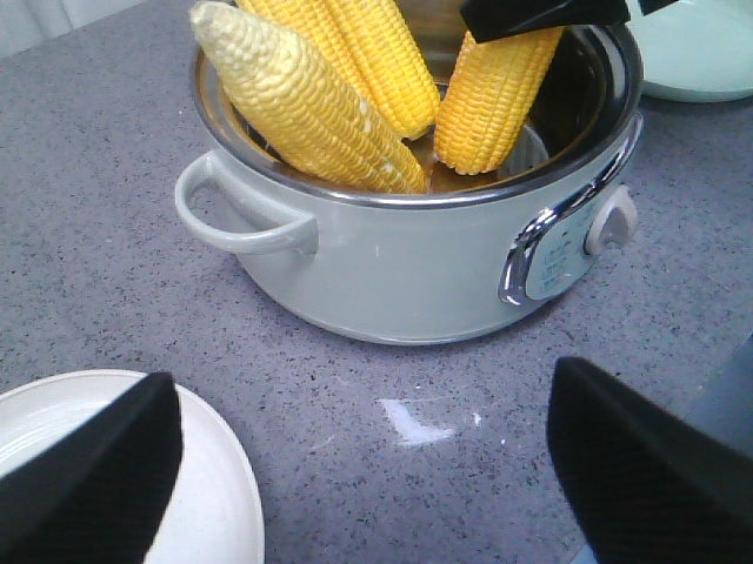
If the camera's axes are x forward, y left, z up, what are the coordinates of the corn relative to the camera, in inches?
[13.0, -2.9, 3.8]

